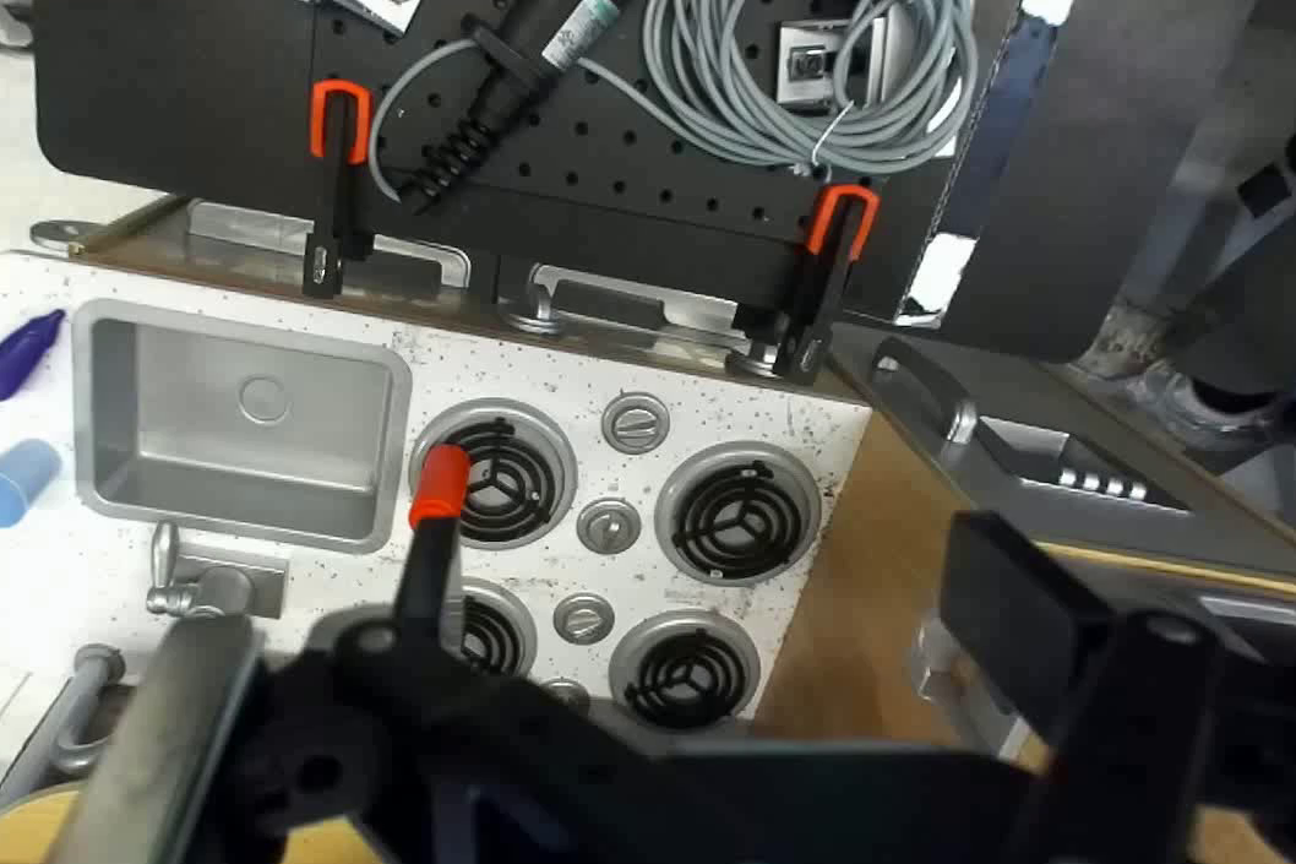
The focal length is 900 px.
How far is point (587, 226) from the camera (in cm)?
48.8
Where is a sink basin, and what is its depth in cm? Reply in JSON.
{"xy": [240, 418], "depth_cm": 77.2}
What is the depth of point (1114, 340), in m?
1.022
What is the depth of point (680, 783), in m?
0.079
